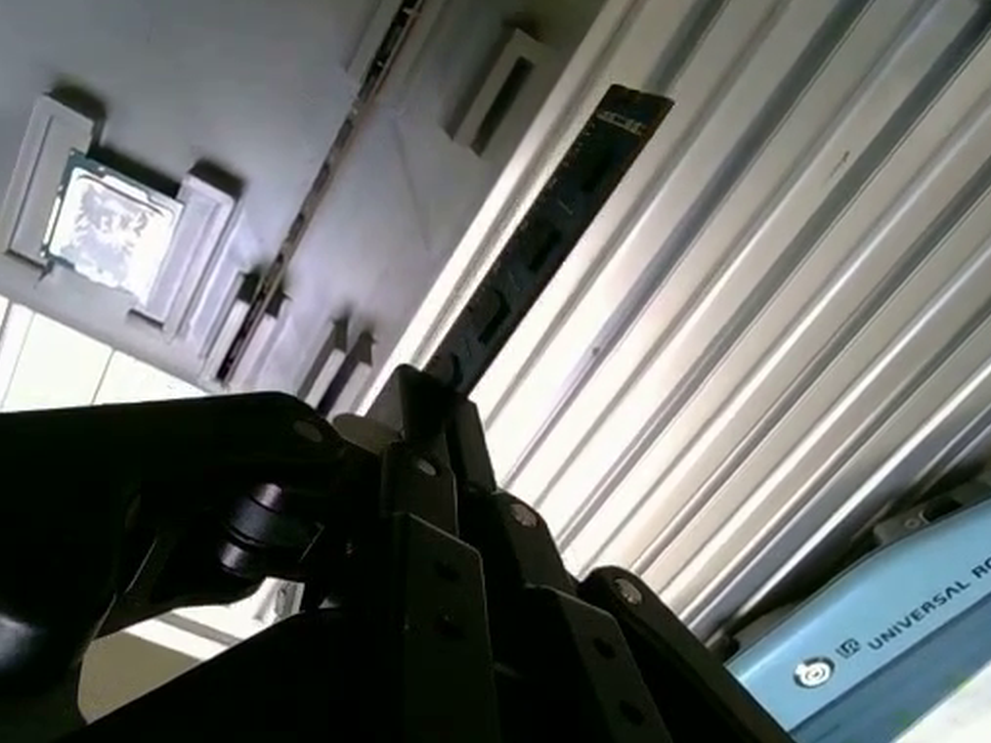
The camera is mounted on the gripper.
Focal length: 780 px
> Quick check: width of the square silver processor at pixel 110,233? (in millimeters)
37mm.
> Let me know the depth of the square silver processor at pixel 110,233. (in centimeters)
24.9cm.
